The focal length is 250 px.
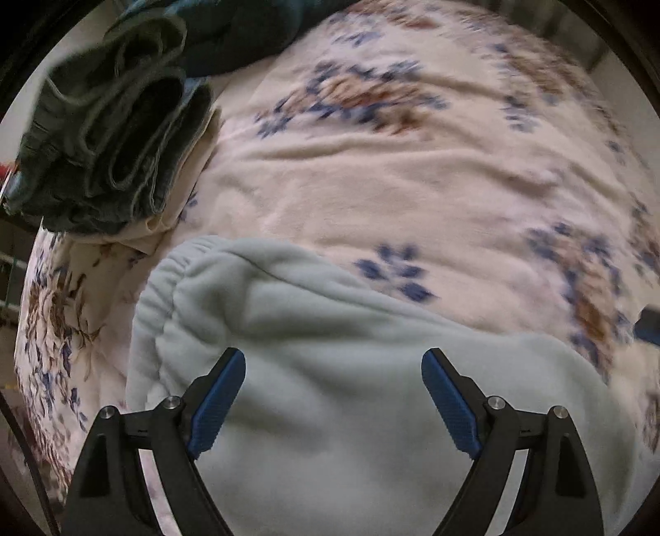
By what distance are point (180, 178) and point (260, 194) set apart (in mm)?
113

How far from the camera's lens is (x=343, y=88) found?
0.250 metres

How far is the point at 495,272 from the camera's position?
0.592 ft

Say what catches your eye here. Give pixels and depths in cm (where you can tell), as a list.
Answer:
- cream floral blanket (391, 198): 20.7 cm
- folded dark jeans (111, 136)
- pale green fleece pants (330, 370): 13.8 cm

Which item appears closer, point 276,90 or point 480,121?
point 480,121

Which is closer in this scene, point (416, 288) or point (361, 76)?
point (416, 288)

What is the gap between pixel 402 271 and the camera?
0.188m

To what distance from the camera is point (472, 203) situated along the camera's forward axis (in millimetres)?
197

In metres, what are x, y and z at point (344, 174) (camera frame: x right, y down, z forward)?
(0.013, -0.097, 0.218)

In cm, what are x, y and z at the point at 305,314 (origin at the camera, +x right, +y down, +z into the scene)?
(-1.5, 2.1, 14.2)

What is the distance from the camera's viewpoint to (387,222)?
0.661 feet

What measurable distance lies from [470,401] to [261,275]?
12.9cm

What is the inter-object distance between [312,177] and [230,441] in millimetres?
229

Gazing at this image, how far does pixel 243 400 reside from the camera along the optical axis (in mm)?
139

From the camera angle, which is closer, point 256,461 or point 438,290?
point 256,461

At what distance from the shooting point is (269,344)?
14.8 cm

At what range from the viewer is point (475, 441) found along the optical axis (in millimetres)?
56

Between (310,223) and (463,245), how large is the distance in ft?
0.431
